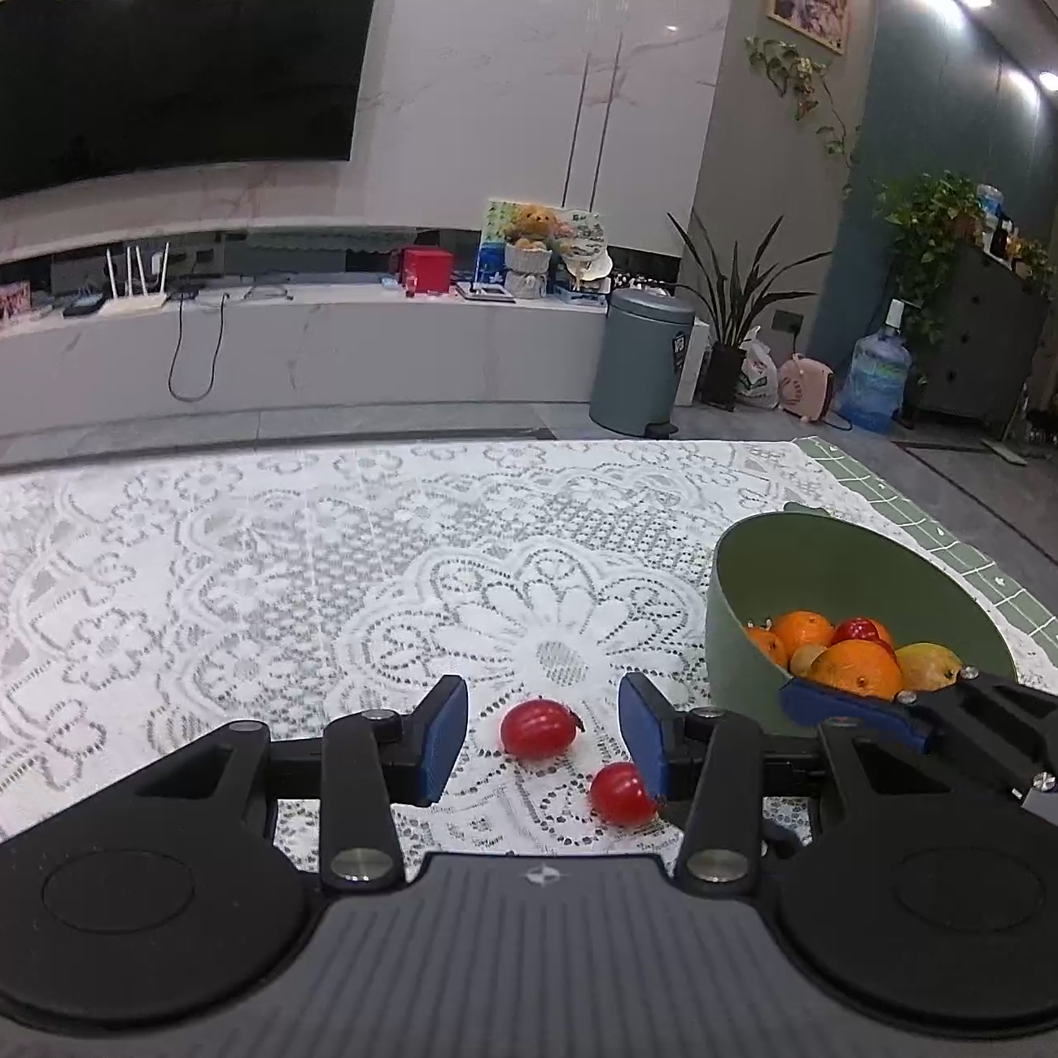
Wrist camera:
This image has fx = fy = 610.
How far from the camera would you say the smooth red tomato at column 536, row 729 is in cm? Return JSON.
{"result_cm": 27.6}
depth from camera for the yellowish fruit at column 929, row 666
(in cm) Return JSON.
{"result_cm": 28.4}
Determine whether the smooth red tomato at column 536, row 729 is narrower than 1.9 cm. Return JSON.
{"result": false}
